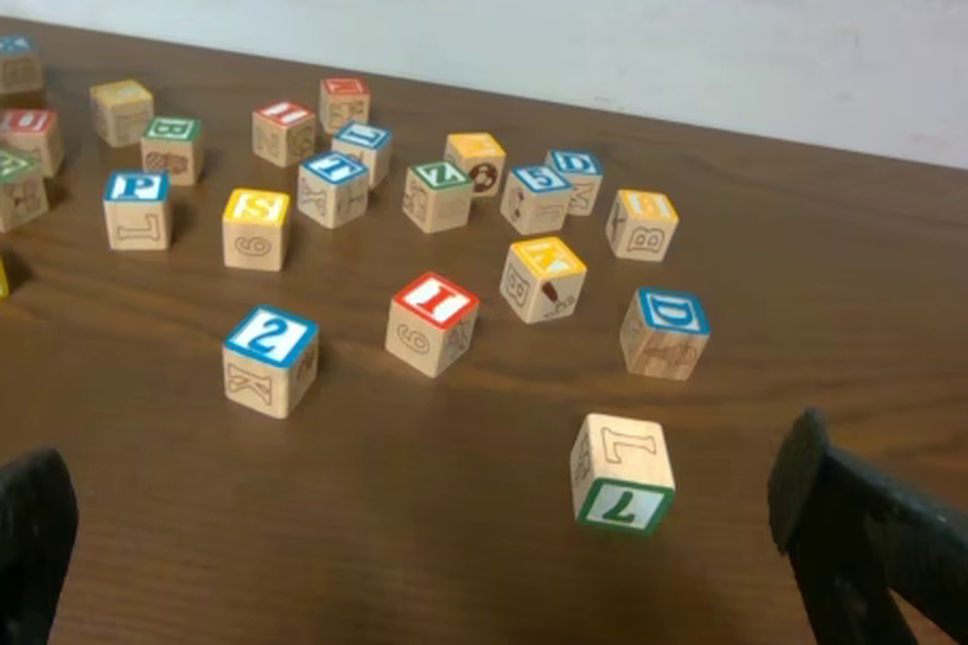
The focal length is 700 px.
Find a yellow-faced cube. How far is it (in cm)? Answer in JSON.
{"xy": [259, 208], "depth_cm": 35.4}
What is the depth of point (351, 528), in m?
0.251
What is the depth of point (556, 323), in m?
0.360
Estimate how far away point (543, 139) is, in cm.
53.5
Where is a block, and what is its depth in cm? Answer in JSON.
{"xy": [274, 342], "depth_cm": 27.9}
